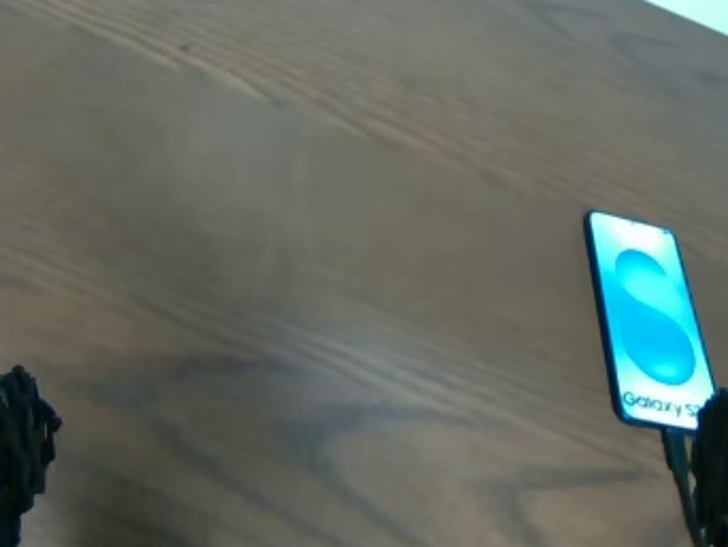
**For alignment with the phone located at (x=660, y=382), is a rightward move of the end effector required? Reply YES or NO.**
YES

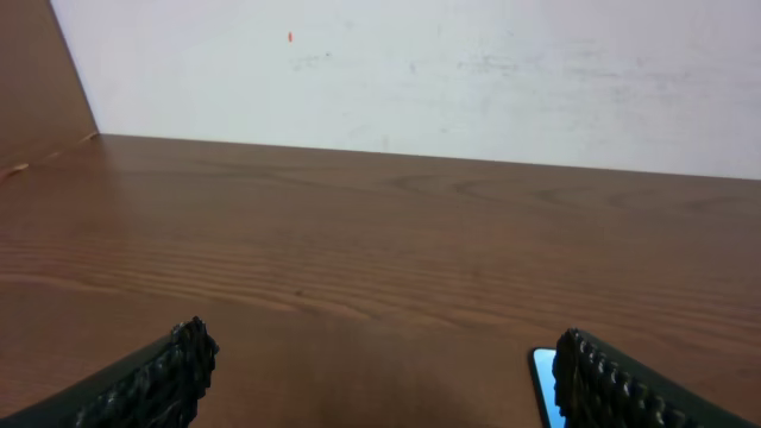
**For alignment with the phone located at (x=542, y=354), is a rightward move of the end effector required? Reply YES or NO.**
YES

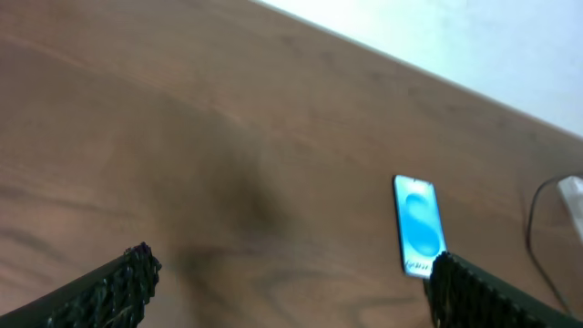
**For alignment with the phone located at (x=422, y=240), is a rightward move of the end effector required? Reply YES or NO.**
YES

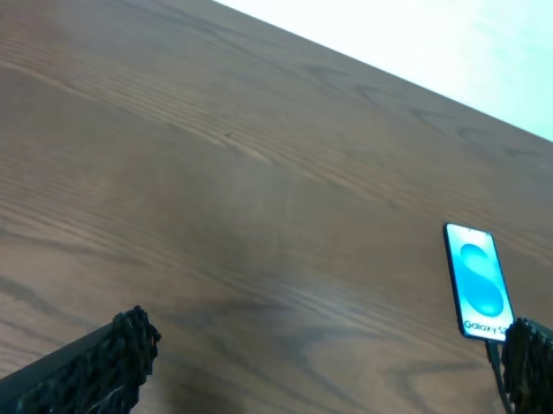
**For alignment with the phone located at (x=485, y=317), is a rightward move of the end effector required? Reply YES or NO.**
YES

